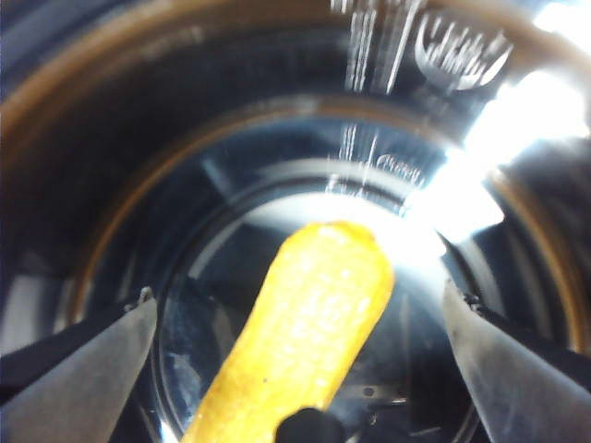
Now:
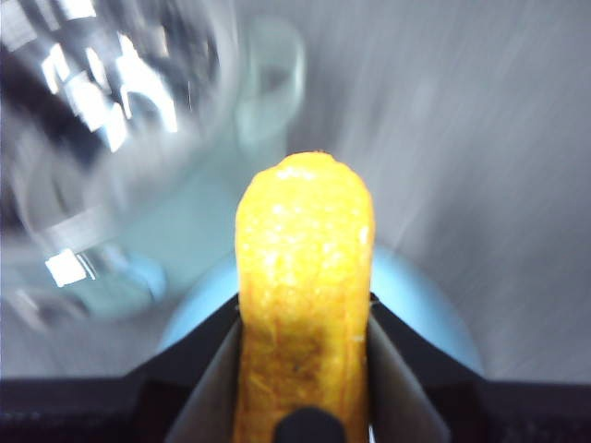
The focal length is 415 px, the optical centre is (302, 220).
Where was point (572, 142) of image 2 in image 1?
out of view
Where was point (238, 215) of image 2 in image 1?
moved
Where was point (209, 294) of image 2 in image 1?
out of view
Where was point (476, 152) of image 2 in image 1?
out of view
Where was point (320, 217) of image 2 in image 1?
moved
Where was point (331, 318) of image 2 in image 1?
moved
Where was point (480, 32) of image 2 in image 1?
out of view
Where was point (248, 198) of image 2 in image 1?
moved
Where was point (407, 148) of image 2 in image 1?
out of view
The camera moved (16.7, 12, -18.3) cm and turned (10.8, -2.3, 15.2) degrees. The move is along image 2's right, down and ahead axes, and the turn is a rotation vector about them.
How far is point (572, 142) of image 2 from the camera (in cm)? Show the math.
Same point in image 1: out of view, so can't triangulate
Depth by eye ≈ 32.3 cm
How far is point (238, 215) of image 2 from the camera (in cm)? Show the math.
Same point in image 1: it moved, so can't triangulate
Depth by eye ≈ 10.8 cm
